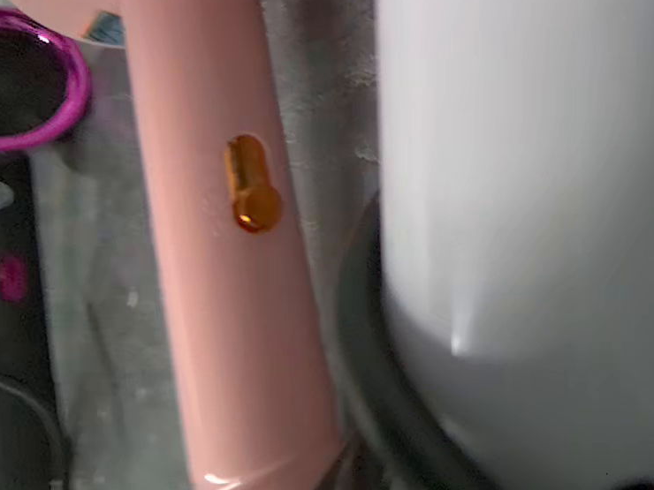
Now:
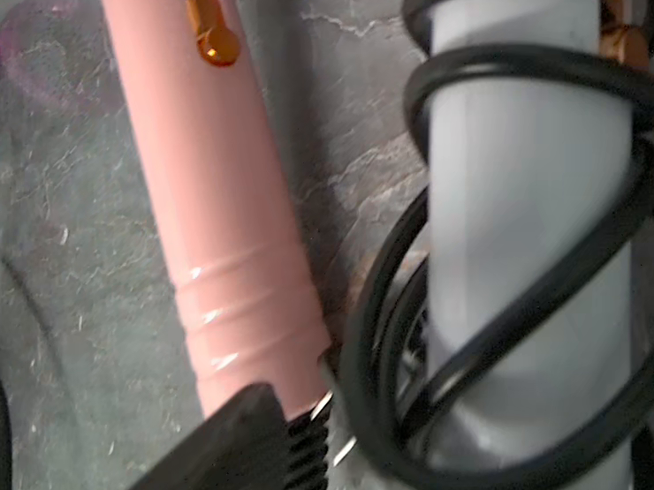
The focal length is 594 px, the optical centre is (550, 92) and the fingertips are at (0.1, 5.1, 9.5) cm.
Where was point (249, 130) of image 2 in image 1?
[284, 309]
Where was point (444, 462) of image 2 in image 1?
out of view
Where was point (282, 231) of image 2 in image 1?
[311, 434]
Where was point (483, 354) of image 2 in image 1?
out of view
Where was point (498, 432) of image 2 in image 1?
out of view
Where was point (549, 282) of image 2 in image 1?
out of view
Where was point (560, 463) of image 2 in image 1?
out of view
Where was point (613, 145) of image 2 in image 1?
out of view
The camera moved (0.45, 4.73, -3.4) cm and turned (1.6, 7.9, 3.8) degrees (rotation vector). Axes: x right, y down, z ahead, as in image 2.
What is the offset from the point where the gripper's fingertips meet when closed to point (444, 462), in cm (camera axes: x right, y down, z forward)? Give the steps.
In image 1: out of view, so can't triangulate
Estimated depth ≈ 8.7 cm
Right of the camera ≈ -1.6 cm
Down from the camera ≈ 5.1 cm
From the fingertips = (right, down, depth) - fingertips = (-1.6, 5.1, 8.7) - (0.1, 5.1, 9.5) = (-1.7, 0.0, -0.8) cm
If I closed now, would that point be between the fingertips? yes
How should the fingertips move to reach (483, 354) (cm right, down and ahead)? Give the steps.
In image 1: out of view, so can't triangulate
Estimated depth ≈ 8.3 cm
Right of the camera ≈ -0.9 cm
Down from the camera ≈ 3.4 cm
From the fingertips = (right, down, depth) - fingertips = (-0.9, 3.4, 8.3) - (0.1, 5.1, 9.5) = (-1.0, -1.7, -1.2) cm
If I closed now, would that point be between the fingertips? no
